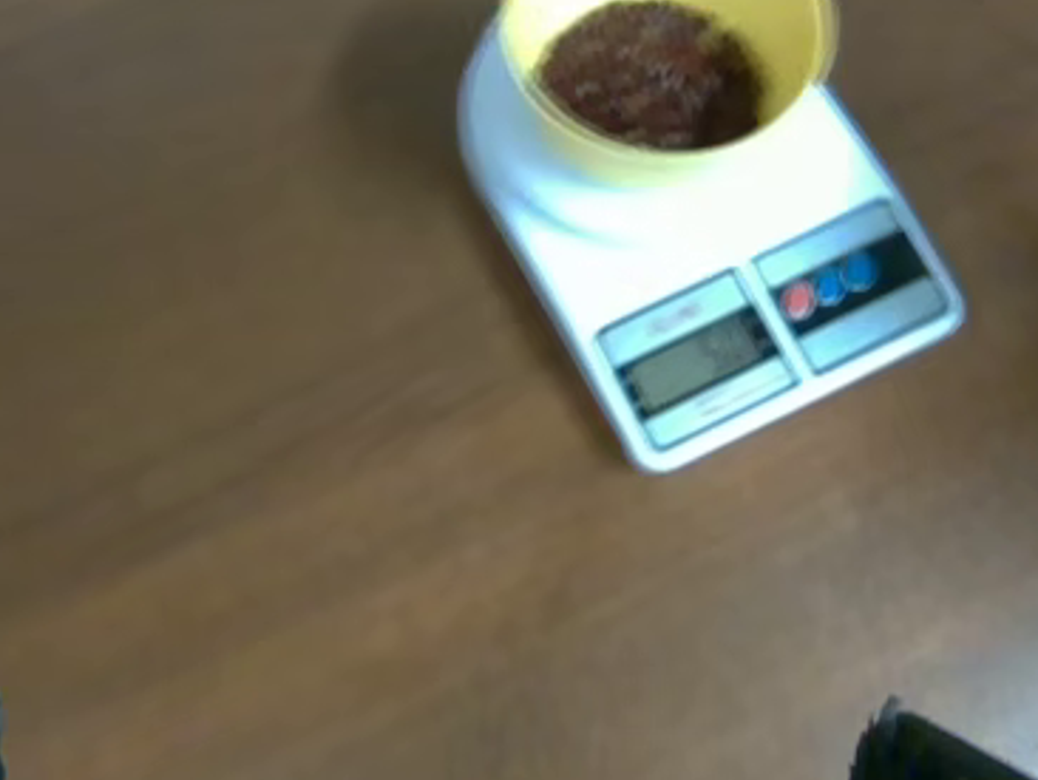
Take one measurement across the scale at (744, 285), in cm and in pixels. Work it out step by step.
Actual size ≈ 15.7 cm
Edge pixels: (535, 286), (844, 111)
Apparent size = √((844 - 535)² + (286 - 111)²) = 355 px
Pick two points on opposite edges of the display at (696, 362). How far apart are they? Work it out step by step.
Actual size ≈ 5.9 cm
Edge pixels: (633, 394), (760, 330)
Apparent size = √((760 - 633)² + (394 - 330)²) = 142 px
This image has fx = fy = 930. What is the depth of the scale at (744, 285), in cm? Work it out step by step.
Distance from the camera = focal length × actual size / apparent size = 930 × 15.7 / 355 = 41.1 cm
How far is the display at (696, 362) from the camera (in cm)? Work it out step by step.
Distance from the camera = focal length × actual size / apparent size = 930 × 5.9 / 142 = 38.6 cm
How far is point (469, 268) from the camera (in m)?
0.408
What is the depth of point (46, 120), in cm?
44.0
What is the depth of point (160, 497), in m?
0.382
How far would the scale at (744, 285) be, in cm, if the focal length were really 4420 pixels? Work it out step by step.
Distance from the camera = focal length × actual size / apparent size = 4420 × 15.7 / 355 = 195.5 cm
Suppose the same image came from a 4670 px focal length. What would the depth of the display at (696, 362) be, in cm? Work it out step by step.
Distance from the camera = focal length × actual size / apparent size = 4670 × 5.9 / 142 = 194.0 cm
